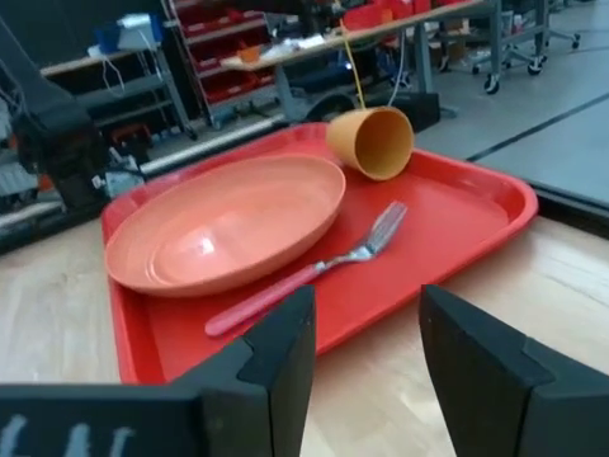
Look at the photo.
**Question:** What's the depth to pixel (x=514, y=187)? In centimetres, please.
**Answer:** Its depth is about 34.6 centimetres.

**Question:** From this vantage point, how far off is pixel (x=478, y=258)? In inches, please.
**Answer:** About 11.3 inches.

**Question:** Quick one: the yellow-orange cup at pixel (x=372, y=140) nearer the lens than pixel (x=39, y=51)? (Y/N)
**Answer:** Y

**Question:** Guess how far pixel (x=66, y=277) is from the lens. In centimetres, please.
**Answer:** Somewhere near 45.9 centimetres.

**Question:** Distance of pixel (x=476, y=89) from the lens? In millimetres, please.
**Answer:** 3495 millimetres.

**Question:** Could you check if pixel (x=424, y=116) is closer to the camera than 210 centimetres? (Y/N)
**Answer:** N

